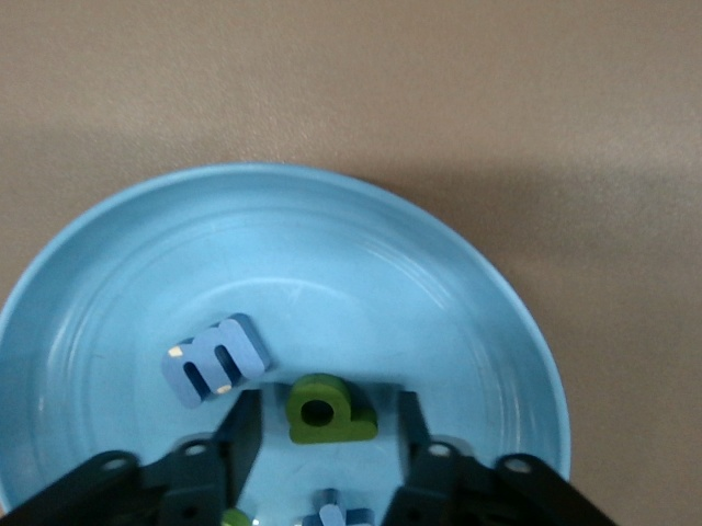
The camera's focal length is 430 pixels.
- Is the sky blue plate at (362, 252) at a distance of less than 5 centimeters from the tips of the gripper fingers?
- no
